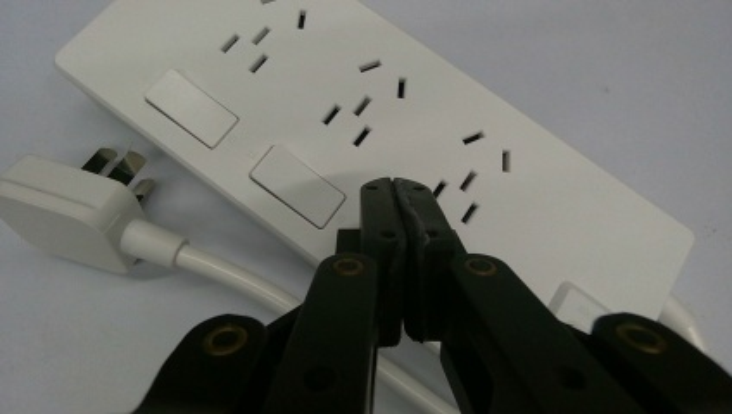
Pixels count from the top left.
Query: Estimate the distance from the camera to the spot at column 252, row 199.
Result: 4.6 inches.
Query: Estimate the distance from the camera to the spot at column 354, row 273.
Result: 2.8 inches.
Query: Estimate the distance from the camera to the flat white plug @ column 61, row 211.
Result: 4.0 inches.
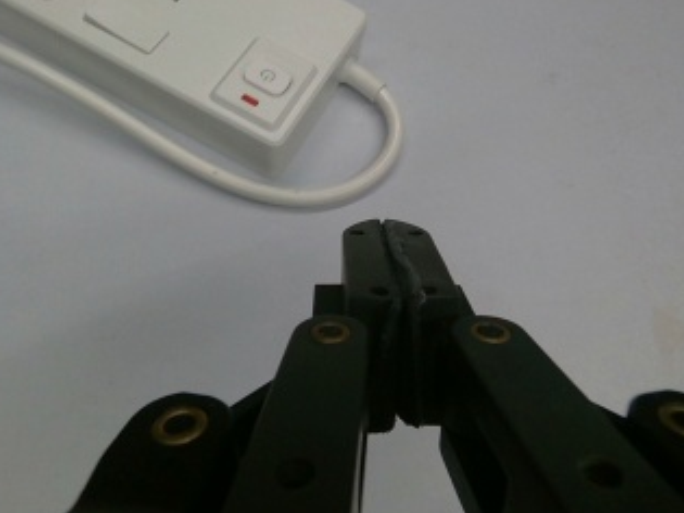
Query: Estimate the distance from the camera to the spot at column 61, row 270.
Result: 6.7 inches.
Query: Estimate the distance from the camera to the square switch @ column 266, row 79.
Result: 7.3 inches.
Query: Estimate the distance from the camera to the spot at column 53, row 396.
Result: 6.1 inches.
